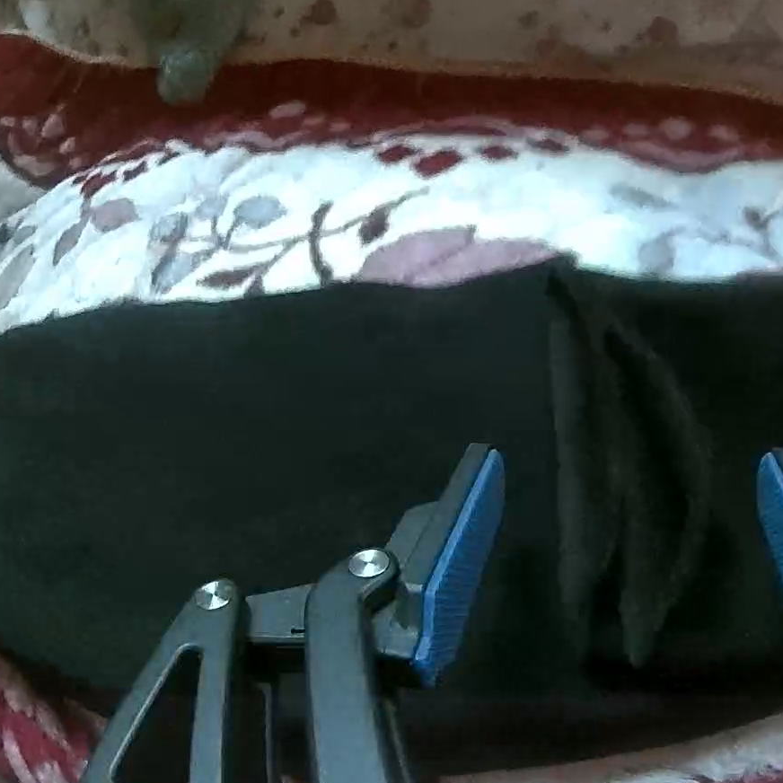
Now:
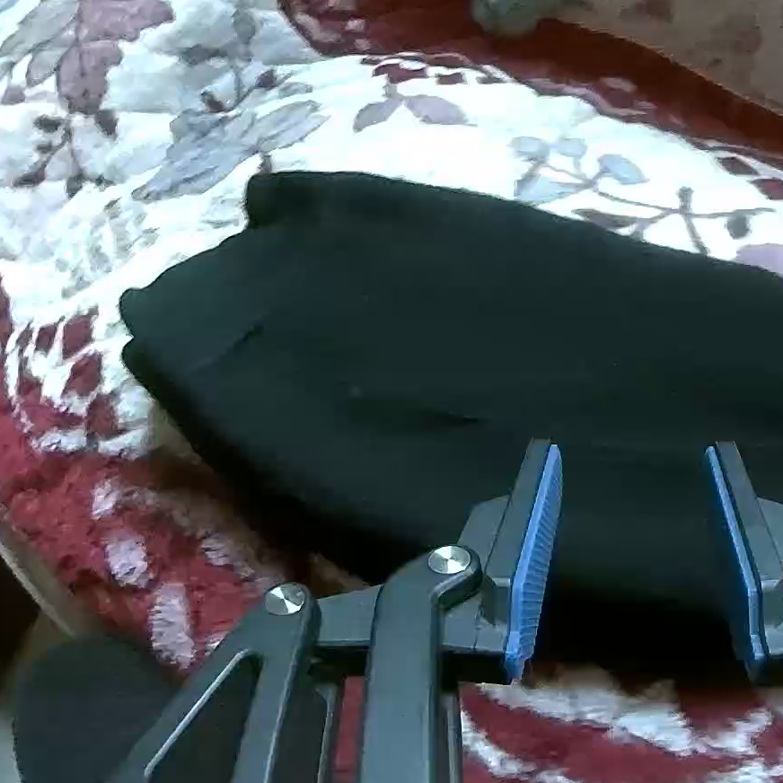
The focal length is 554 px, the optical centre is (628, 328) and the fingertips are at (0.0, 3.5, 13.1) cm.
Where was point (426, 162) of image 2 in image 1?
[91, 279]
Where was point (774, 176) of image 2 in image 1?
[443, 148]
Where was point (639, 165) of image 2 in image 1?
[280, 198]
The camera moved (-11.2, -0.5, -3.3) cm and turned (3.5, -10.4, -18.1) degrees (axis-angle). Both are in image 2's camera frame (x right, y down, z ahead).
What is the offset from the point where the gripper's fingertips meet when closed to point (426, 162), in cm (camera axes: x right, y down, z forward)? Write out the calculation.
Same point in image 1: (91, 279)
Lens distortion: too large to triangulate
Depth ≈ 26.6 cm
Right of the camera ≈ -10.6 cm
Down from the camera ≈ -8.6 cm
From the fingertips = (right, down, depth) − fingertips = (-10.6, -8.6, 26.6) − (0.0, 3.5, 13.1) = (-10.6, -12.1, 13.5) cm
Between the fingers? no
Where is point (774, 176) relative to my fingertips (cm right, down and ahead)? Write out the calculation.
Same point in image 1: (443, 148)
Lens distortion: too large to triangulate
Depth ≈ 33.9 cm
Right of the camera ≈ 9.4 cm
Down from the camera ≈ -9.8 cm
From the fingertips = (right, down, depth) − fingertips = (9.4, -9.8, 33.9) − (0.0, 3.5, 13.1) = (9.4, -13.3, 20.8) cm
Between the fingers? no
